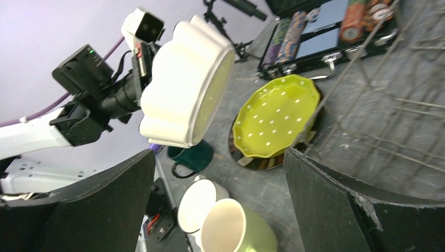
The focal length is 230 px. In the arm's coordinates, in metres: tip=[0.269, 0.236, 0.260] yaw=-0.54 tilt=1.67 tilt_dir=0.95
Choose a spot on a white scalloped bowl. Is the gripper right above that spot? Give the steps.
White scalloped bowl: pixel (183, 89)
Where the gripper would land: (345, 251)
Offset right in the image ≈ -0.019 m
Offset up in the image ≈ 0.063 m
Image right, in the arm's axes = (cos(yaw), sin(yaw)) = (cos(-0.54), sin(-0.54)) = (0.858, -0.514)
Image up, in the arm's axes = (-sin(yaw), cos(yaw)) = (0.514, 0.858)
Move = offset right * image right + offset up * image up = -0.019 * (0.858, -0.514) + 0.063 * (0.514, 0.858) = (0.016, 0.064) m
Target = tip + move = (0.269, 0.236) + (0.016, 0.064) = (0.285, 0.300) m
Distance to move = sqrt(0.016^2 + 0.064^2) = 0.066 m
Lined up (within 0.02 m)? 0.066 >= 0.02, so no
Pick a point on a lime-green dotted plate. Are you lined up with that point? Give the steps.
Lime-green dotted plate: pixel (275, 118)
Where the gripper would land: (345, 251)
Offset right in the image ≈ -0.034 m
Offset up in the image ≈ 0.249 m
Image right, in the arm's axes = (cos(yaw), sin(yaw)) = (cos(-0.54), sin(-0.54)) = (0.858, -0.514)
Image up, in the arm's axes = (-sin(yaw), cos(yaw)) = (0.514, 0.858)
Move = offset right * image right + offset up * image up = -0.034 * (0.858, -0.514) + 0.249 * (0.514, 0.858) = (0.099, 0.231) m
Target = tip + move = (0.269, 0.236) + (0.099, 0.231) = (0.368, 0.467) m
Distance to move = sqrt(0.099^2 + 0.231^2) = 0.251 m
Lined up (within 0.02 m)? 0.251 >= 0.02, so no
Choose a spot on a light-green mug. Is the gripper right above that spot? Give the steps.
Light-green mug: pixel (236, 228)
Where the gripper would land: (345, 251)
Offset right in the image ≈ -0.132 m
Offset up in the image ≈ 0.048 m
Image right, in the arm's axes = (cos(yaw), sin(yaw)) = (cos(-0.54), sin(-0.54)) = (0.858, -0.514)
Image up, in the arm's axes = (-sin(yaw), cos(yaw)) = (0.514, 0.858)
Move = offset right * image right + offset up * image up = -0.132 * (0.858, -0.514) + 0.048 * (0.514, 0.858) = (-0.089, 0.109) m
Target = tip + move = (0.269, 0.236) + (-0.089, 0.109) = (0.180, 0.345) m
Distance to move = sqrt((-0.089)^2 + 0.109^2) = 0.141 m
Lined up (within 0.02 m)? 0.141 >= 0.02, so no
